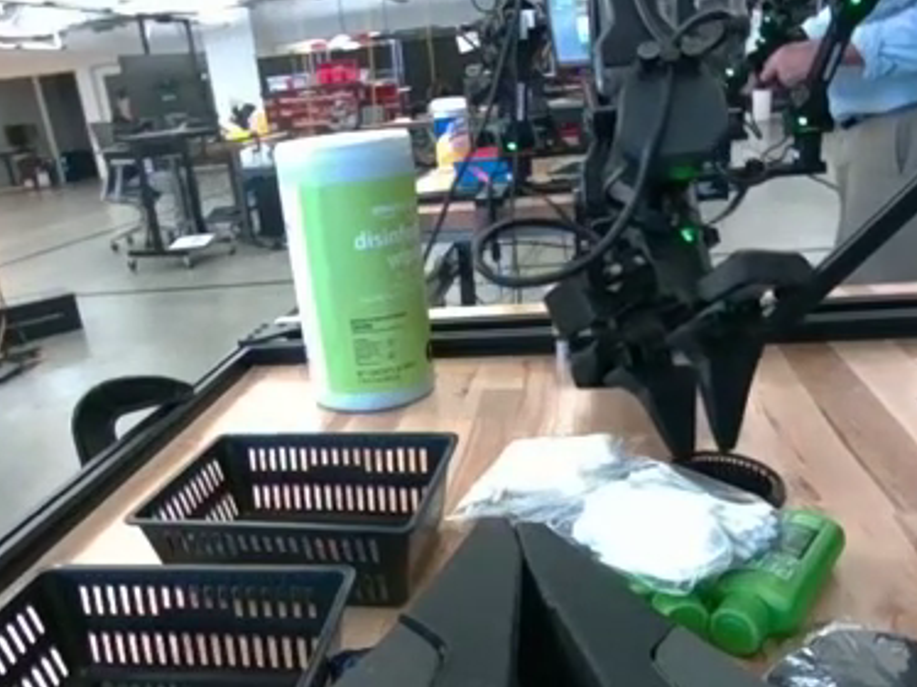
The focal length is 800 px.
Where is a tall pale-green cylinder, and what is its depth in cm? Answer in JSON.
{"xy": [344, 172], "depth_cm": 59.5}
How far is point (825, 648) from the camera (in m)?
0.333
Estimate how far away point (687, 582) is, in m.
0.348
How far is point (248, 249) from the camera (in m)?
5.249
